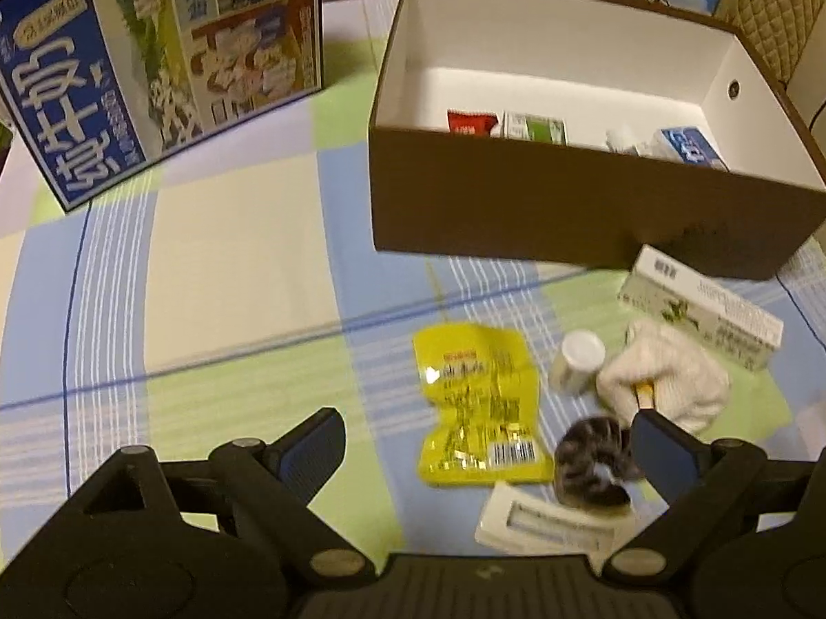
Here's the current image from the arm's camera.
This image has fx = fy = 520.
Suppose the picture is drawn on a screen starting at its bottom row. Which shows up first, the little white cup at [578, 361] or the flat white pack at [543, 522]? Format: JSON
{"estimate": "the flat white pack"}
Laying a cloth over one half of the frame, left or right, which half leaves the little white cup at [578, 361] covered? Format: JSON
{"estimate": "right"}
